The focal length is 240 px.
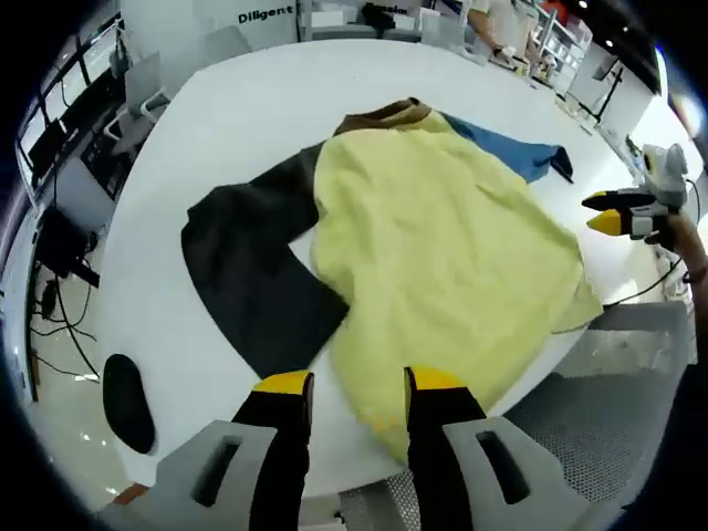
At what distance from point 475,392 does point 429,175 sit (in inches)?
9.17

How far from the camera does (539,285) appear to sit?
0.211m

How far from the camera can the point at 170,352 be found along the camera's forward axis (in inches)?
6.29

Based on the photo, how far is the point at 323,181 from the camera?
22.3 cm

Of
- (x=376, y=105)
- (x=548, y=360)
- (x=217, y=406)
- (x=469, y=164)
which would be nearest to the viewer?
(x=217, y=406)

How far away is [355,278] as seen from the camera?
201 millimetres

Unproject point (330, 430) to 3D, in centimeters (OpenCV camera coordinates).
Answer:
(-2.3, 12.8, 15.0)

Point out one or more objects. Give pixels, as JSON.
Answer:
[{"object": "forearm", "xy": [695, 246]}]

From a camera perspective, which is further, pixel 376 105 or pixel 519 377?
pixel 376 105

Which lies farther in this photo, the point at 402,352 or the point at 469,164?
the point at 469,164

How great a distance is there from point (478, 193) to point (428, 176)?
6.7cm

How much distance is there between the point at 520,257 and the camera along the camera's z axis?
8.82 inches

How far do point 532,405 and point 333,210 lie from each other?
0.285 m

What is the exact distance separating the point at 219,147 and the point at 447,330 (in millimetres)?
379

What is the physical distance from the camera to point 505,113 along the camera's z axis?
0.405 m

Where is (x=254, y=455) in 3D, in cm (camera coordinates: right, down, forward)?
(-2.9, 5.2, 4.4)

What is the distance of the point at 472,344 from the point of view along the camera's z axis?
183 millimetres

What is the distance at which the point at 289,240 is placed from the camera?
211mm
